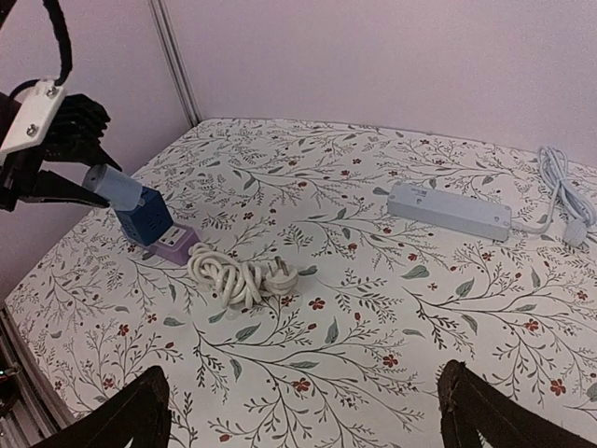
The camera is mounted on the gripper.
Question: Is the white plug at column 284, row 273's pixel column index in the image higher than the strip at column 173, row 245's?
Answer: Yes

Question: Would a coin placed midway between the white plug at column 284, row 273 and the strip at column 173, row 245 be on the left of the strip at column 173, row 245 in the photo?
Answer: No

